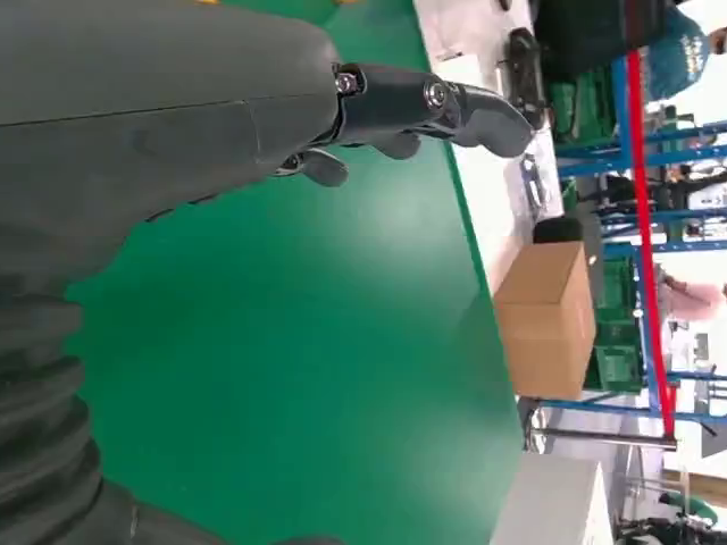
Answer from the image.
Question: Depth check: which is nearer the camera, the surface at (636, 355) or the surface at (509, 348)?
Answer: the surface at (509, 348)

Question: Say which is more distant from the camera: the surface at (616, 313) or the surface at (265, 187).
Answer: The surface at (616, 313) sits farther back.

Question: Tell me if the surface at (617, 346) is beyond 1 m from the camera. Write 1 for yes and 0 for no.
Answer: 1

Question: Give the 3D distance separating the surface at (509, 348) and the surface at (617, 346). I need it in metres. A rough figure will do.
Answer: Best guess: 2.0 m.

Question: Camera-to-surface at (528, 48) range, in metres? A rough figure will do.
Answer: Depth: 0.8 m.

Question: What's the depth to the surface at (617, 317), in metres? A rough figure will do.
Answer: It's about 2.4 m away.

